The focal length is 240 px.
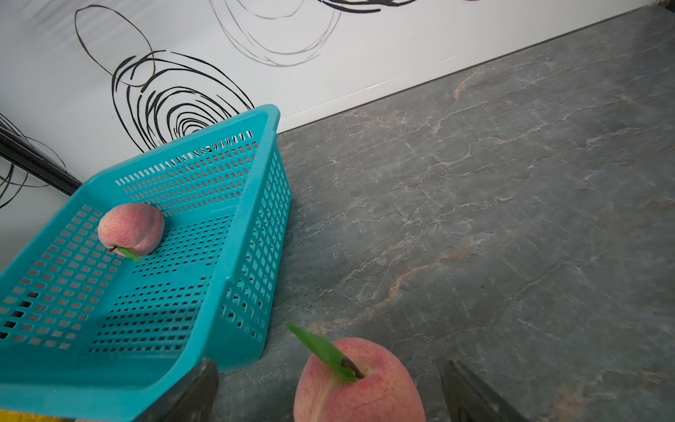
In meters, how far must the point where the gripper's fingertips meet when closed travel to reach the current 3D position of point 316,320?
0.129

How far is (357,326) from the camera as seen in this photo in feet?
0.656

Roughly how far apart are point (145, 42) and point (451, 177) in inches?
20.57

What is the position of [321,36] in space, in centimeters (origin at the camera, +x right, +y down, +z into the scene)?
(-1.3, -25.6, 37.4)

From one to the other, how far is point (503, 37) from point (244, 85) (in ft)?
1.398

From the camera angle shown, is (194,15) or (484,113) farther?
(194,15)

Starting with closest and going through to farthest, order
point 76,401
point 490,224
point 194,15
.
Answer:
point 76,401 → point 490,224 → point 194,15

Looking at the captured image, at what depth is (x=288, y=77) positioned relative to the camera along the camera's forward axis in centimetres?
42.0

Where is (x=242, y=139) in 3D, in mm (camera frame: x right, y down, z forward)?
(-109, -81, 293)

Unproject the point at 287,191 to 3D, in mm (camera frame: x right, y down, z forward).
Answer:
(-54, -22, 300)

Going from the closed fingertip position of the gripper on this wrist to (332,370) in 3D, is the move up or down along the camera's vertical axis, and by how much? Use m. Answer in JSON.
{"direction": "down", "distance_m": 0.032}

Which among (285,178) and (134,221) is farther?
(134,221)

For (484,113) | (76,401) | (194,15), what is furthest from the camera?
(194,15)

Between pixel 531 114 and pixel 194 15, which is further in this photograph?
pixel 194 15

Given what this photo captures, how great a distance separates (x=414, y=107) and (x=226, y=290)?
0.329m

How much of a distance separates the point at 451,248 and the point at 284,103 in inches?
15.12

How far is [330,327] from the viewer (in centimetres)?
20.7

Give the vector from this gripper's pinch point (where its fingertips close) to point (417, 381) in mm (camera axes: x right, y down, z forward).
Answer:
(60, 60, 69)

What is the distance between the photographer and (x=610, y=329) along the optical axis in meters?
0.144

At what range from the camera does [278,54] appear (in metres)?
0.396

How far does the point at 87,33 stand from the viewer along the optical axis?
397 mm

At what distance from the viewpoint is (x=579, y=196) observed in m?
0.193

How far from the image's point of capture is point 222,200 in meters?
0.355

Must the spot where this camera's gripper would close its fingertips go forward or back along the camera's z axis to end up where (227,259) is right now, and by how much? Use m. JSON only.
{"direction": "forward", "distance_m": 0.054}

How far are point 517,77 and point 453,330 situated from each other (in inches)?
12.10

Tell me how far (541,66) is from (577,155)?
0.496 ft

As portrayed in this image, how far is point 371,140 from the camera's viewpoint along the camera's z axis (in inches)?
13.19
